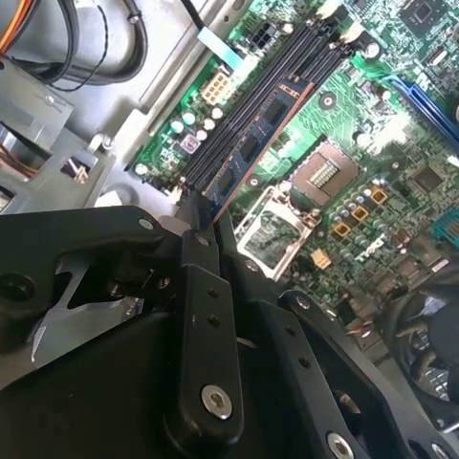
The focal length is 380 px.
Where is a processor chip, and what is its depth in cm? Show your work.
Pixel: (328, 171)
Edges: (304, 195), (344, 154)
Apparent span = sqrt((344 - 304)^2 + (195 - 154)^2) = 57 px
Actual span ≈ 4.1 cm
Depth = focal length * actual span / apparent span = 380 * 4.1 / 57 = 27.3 cm
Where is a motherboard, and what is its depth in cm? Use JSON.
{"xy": [354, 184], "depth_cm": 28.8}
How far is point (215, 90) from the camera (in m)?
0.24
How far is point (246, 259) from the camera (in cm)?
12.8
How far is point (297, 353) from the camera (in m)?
0.08
